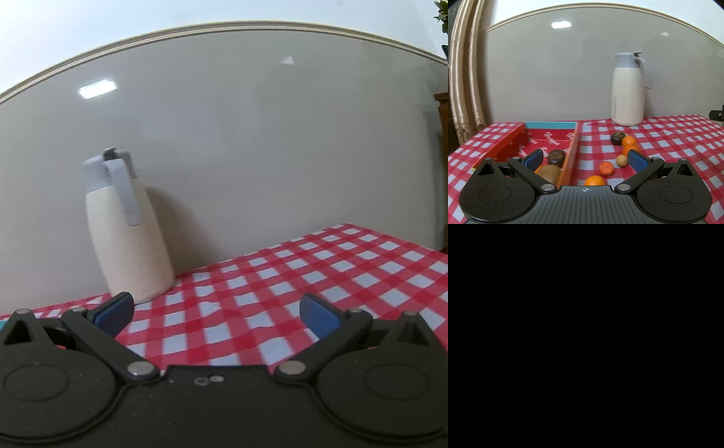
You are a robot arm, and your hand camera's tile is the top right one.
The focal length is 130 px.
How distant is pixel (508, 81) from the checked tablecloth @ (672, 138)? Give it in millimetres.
About 727 millimetres.
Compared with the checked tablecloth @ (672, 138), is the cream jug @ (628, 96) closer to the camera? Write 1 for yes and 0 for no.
0
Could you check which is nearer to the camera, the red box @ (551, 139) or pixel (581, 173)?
Pixel (581, 173).
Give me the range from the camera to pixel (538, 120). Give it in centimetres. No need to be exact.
About 59 centimetres.
